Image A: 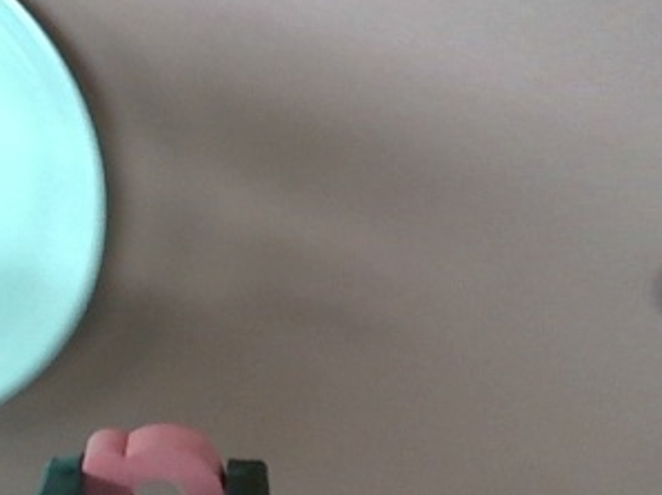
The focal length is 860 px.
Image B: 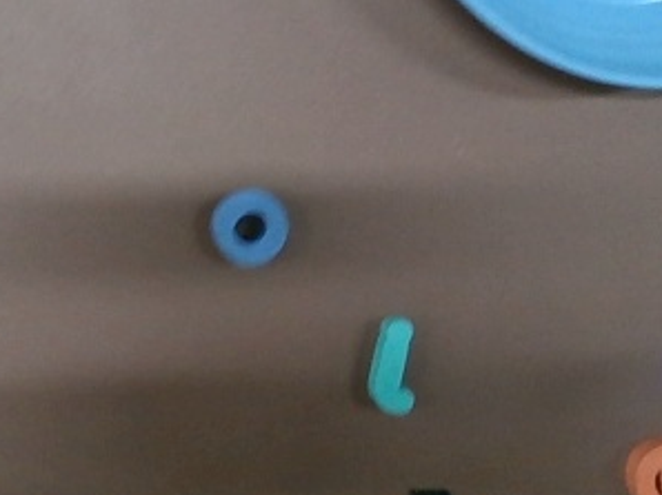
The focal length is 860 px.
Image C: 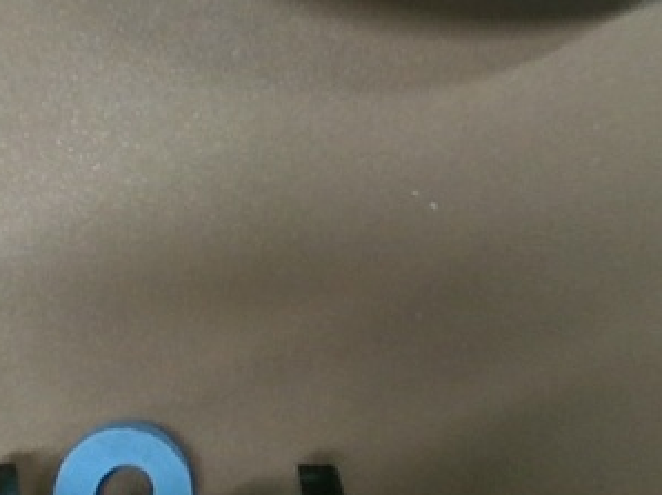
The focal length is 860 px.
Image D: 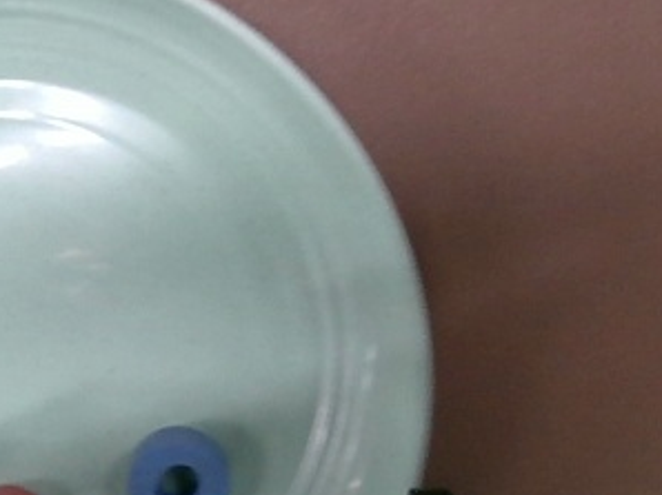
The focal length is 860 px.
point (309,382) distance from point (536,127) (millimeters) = 83
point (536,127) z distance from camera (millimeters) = 216
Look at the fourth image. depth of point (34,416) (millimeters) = 210
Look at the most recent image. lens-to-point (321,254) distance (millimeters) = 200
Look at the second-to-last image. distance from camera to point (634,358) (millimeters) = 178
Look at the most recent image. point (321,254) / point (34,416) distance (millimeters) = 82
